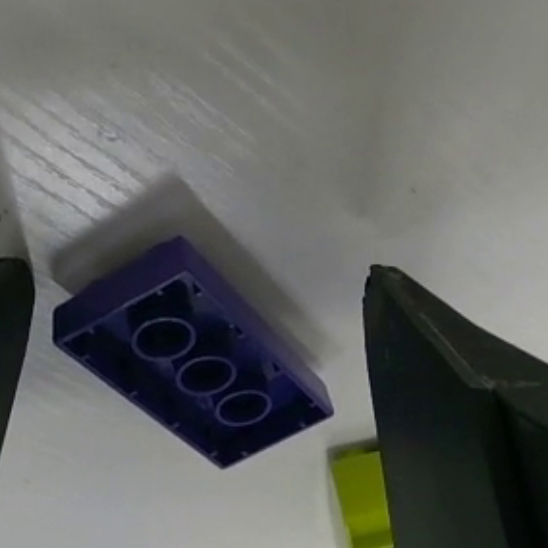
[INFO] the dark blue lego seen at (164, 330) width across: 1.2 inches
[INFO] larger camera distance the dark blue lego seen at (164, 330) or the yellow-green lego seen at (354, 467): the yellow-green lego
[INFO] estimated 3D distance, the dark blue lego seen at (164, 330) to the yellow-green lego seen at (354, 467): 3.3 inches
